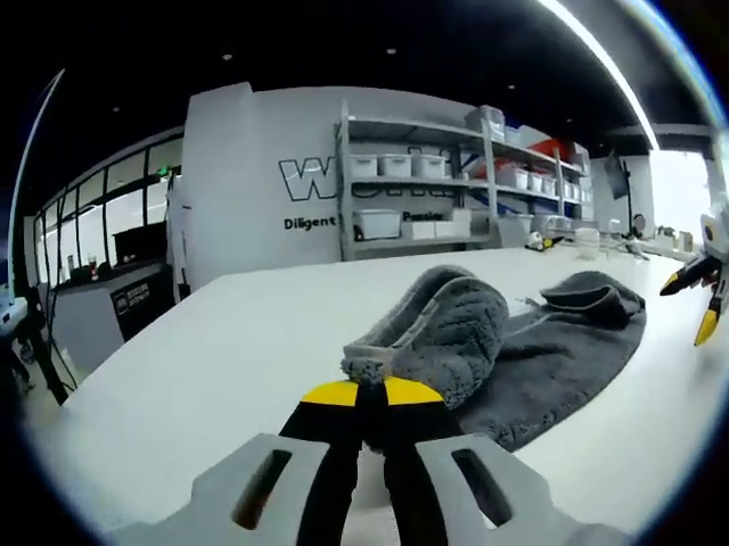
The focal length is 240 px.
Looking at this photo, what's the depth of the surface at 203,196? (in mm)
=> about 1953 millimeters
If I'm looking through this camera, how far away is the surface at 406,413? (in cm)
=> about 7.9 centimeters
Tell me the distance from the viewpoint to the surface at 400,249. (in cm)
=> about 264.7 centimeters
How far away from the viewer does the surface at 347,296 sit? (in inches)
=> about 19.1 inches
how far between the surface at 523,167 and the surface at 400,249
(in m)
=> about 2.488 meters
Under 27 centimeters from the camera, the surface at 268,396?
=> yes
